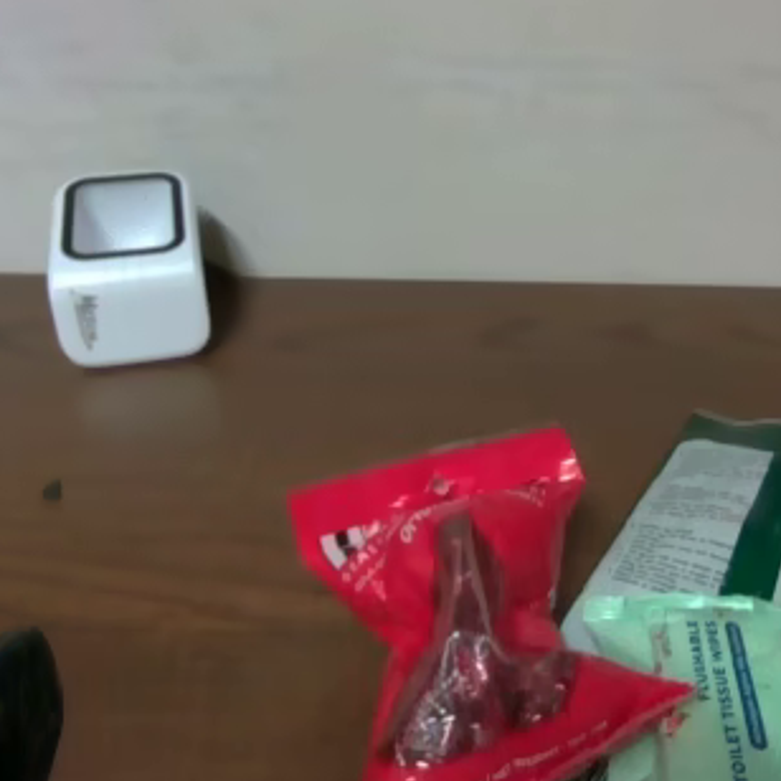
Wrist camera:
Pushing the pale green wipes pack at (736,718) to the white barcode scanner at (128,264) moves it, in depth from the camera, farther
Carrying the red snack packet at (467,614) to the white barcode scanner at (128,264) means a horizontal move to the left in the frame.
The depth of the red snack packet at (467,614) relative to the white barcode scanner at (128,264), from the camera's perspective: closer.
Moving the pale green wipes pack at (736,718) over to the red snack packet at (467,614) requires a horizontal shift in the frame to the left.
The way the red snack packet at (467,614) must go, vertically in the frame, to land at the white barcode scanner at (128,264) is up.
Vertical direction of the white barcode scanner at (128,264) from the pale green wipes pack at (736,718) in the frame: up
